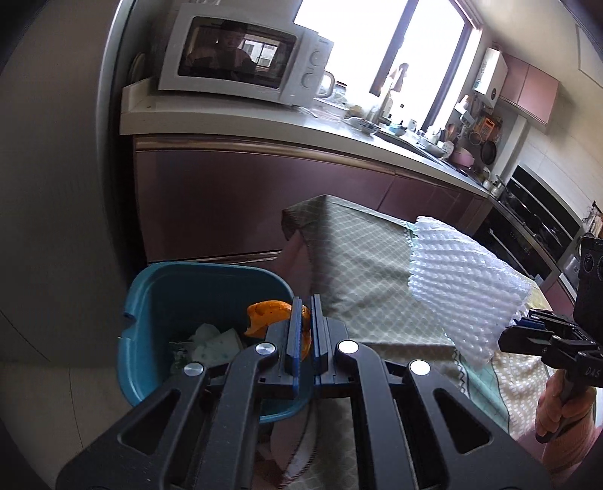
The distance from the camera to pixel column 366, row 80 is 114 centimeters.
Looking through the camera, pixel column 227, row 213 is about 54 centimeters away.
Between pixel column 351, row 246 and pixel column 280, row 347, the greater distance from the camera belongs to pixel column 351, row 246.
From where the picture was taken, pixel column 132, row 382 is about 14 centimeters away.
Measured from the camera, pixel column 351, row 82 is 100 centimeters away.
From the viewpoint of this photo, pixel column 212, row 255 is 61 centimeters away.
